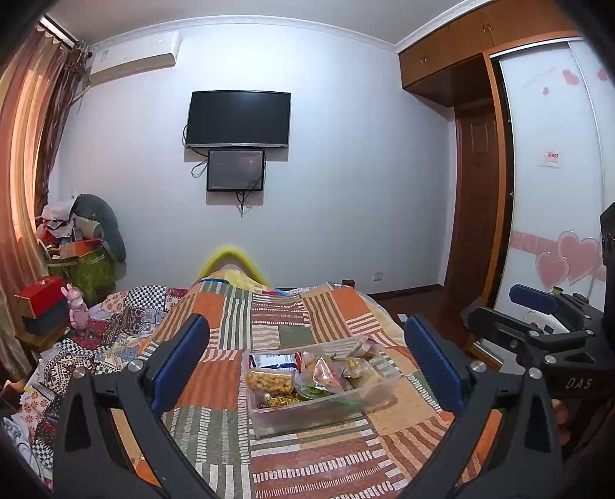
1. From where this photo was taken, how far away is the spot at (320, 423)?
~312 mm
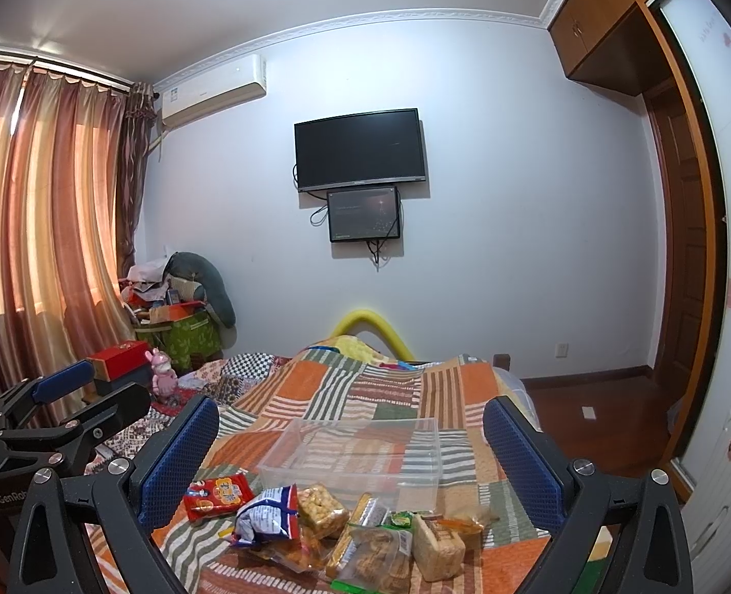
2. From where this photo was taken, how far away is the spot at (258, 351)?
~2013 mm
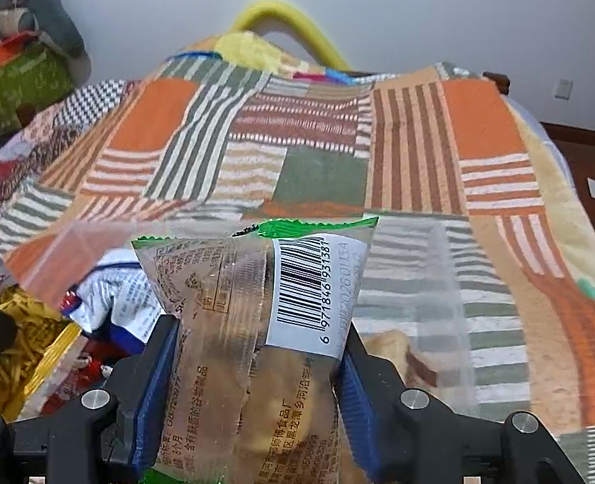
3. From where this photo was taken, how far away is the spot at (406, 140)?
~516 mm
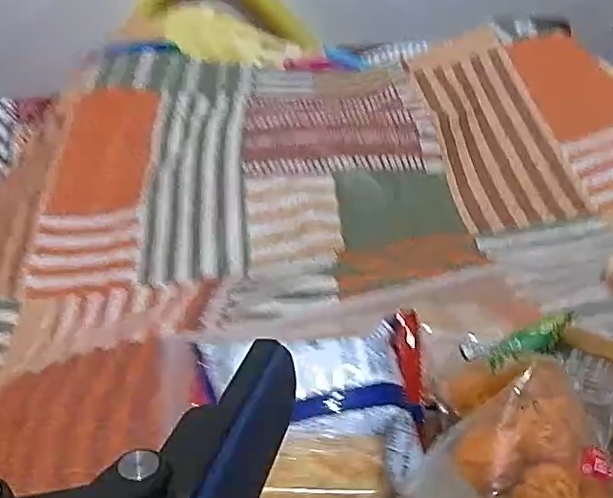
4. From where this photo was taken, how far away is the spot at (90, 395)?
~346 mm
